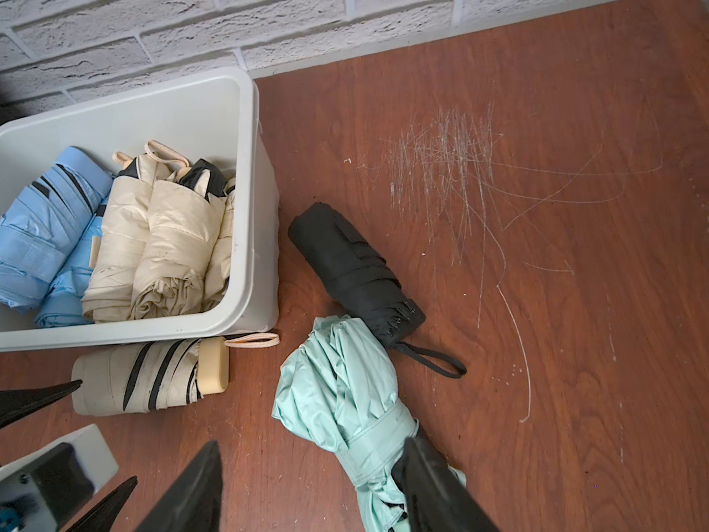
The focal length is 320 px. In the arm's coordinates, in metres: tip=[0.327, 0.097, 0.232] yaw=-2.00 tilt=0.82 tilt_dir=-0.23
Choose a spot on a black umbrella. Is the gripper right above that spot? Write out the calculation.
Black umbrella: pixel (349, 265)
Spot straight below the gripper: (360, 423)
Error right in the picture ≈ -0.008 m
Error up in the picture ≈ 0.127 m
Picture right, in the arm's axes = (cos(yaw), sin(yaw)) = (cos(-2.00), sin(-2.00)) = (-0.416, -0.909)
Picture up, in the arm's axes = (-sin(yaw), cos(yaw)) = (0.909, -0.416)
Move = error right × picture right + error up × picture up = -0.008 × (-0.416, -0.909) + 0.127 × (0.909, -0.416) = (0.119, -0.046) m
Goal = tip + move = (0.327, 0.097) + (0.119, -0.046) = (0.446, 0.051) m
Distance to move = √(0.119² + (-0.046)²) = 0.128 m
Lined up (within 0.02 m)? 0.128 ≥ 0.02, so no
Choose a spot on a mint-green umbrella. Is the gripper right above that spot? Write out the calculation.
Mint-green umbrella: pixel (339, 392)
Spot straight below the gripper: (360, 423)
Error right in the picture ≈ -0.016 m
Error up in the picture ≈ 0.020 m
Picture right, in the arm's axes = (cos(yaw), sin(yaw)) = (cos(-2.00), sin(-2.00)) = (-0.416, -0.909)
Picture up, in the arm's axes = (-sin(yaw), cos(yaw)) = (0.909, -0.416)
Move = error right × picture right + error up × picture up = -0.016 × (-0.416, -0.909) + 0.020 × (0.909, -0.416) = (0.025, 0.006) m
Goal = tip + move = (0.327, 0.097) + (0.025, 0.006) = (0.352, 0.103) m
Distance to move = √(0.025² + 0.006²) = 0.026 m
Lined up (within 0.02 m)? 0.026 ≥ 0.02, so no
